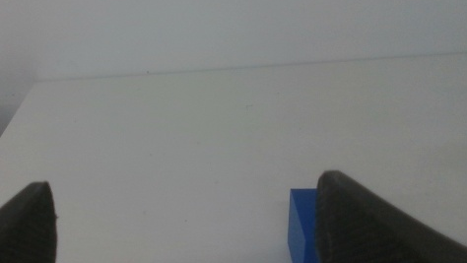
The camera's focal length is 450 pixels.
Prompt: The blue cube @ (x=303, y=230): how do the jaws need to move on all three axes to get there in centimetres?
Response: For the jaws to reach the blue cube @ (x=303, y=230), they need to travel 8.0 centimetres right, 11.2 centimetres down and 13.7 centimetres forward.

